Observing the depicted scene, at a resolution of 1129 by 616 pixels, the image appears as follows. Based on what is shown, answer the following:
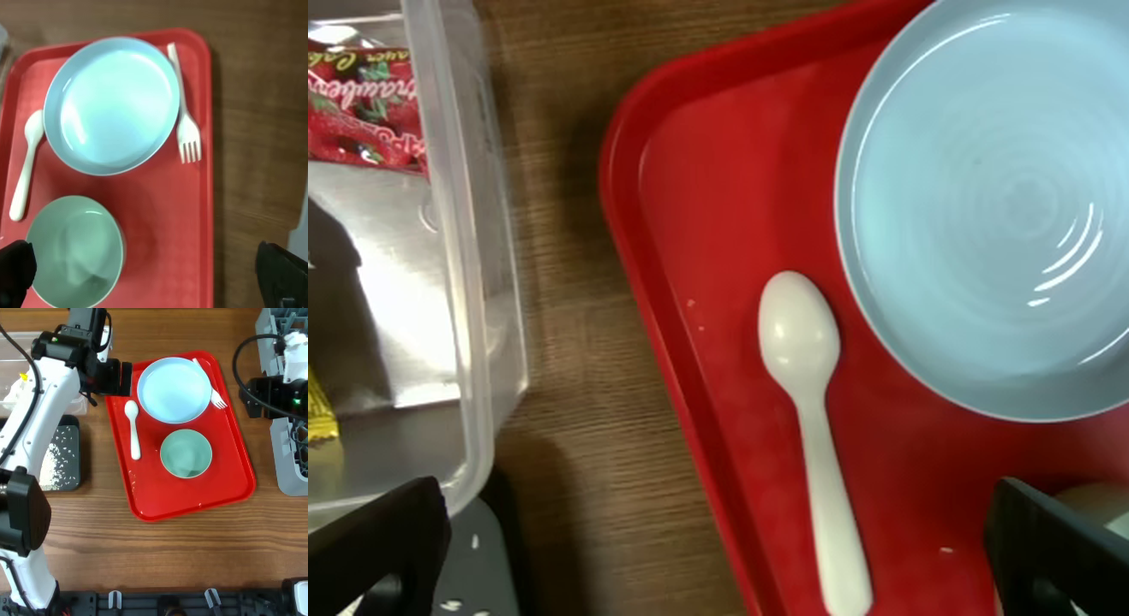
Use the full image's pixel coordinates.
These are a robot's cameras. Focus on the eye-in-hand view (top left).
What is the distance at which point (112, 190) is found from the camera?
0.348 m

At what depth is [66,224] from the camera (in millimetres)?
348

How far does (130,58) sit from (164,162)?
0.492 ft

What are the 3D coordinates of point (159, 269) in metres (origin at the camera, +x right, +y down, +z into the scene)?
(0.006, 0.131, 0.315)

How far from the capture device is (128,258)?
1.070 feet

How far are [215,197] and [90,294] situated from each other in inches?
6.93

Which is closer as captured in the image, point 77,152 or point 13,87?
point 77,152

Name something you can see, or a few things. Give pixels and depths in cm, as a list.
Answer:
- fork (184,128): 33.3 cm
- green bowl (75,251): 34.1 cm

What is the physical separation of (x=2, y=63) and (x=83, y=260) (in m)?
0.335

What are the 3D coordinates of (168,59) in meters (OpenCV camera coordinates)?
(0.018, -0.124, 0.365)

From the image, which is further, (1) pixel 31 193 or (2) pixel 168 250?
(1) pixel 31 193

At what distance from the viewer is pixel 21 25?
1.464ft

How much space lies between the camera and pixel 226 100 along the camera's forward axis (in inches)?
13.37

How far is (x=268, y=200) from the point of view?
30.6 centimetres

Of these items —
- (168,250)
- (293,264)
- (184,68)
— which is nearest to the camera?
(293,264)

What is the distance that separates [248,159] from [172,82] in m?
0.130

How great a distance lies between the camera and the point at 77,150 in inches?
14.48

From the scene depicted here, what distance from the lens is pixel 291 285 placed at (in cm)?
7.5
